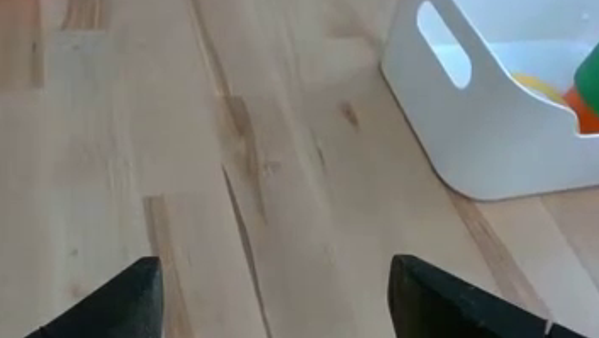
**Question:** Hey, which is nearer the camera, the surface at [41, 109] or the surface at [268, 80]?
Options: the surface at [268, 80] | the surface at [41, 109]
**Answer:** the surface at [41, 109]

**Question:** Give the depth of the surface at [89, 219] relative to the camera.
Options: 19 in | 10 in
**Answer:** 10 in

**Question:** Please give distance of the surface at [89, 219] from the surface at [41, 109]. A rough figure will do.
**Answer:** 3 in

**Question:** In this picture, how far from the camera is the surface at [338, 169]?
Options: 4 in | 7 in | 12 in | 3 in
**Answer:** 12 in

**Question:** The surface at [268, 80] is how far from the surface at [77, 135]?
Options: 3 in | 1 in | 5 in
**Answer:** 5 in

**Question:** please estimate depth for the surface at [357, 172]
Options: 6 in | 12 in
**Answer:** 12 in

